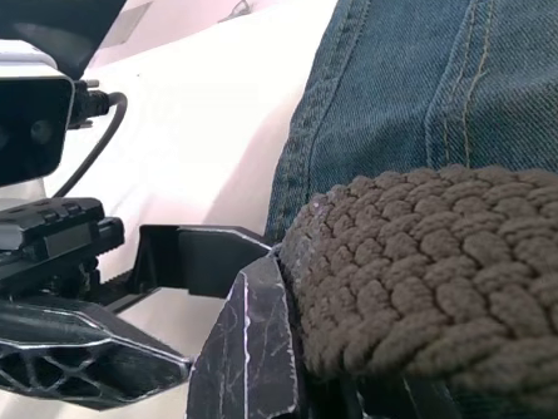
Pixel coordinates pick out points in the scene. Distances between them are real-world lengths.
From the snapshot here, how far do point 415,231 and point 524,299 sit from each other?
0.051 ft

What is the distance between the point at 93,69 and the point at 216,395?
63.0 cm

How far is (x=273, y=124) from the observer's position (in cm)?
25.6

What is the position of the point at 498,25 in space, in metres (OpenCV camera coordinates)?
(0.075, -0.063, 0.172)

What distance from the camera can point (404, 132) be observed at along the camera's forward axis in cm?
17.5

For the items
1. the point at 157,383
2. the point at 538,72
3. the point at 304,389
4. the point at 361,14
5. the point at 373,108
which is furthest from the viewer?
the point at 361,14

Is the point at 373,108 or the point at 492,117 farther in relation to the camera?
the point at 373,108

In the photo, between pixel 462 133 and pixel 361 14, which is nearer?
pixel 462 133

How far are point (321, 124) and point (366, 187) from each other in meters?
0.132

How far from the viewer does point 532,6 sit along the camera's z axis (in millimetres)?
167

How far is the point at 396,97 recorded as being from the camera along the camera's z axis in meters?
0.190

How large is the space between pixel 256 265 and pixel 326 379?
28 mm

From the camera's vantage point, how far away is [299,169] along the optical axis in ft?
0.673

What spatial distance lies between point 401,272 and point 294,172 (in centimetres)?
14.5

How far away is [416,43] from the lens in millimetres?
199

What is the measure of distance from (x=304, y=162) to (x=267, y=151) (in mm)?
46

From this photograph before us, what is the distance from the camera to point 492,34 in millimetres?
172

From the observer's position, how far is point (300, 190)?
0.199 m

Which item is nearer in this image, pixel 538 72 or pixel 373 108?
pixel 538 72

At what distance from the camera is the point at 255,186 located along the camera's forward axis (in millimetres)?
240

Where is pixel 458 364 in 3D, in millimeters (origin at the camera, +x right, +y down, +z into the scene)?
(21, 18, 59)

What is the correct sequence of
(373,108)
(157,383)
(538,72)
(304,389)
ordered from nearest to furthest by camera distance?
(304,389) < (157,383) < (538,72) < (373,108)

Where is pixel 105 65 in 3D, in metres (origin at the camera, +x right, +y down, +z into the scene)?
(-0.203, -0.169, 0.575)
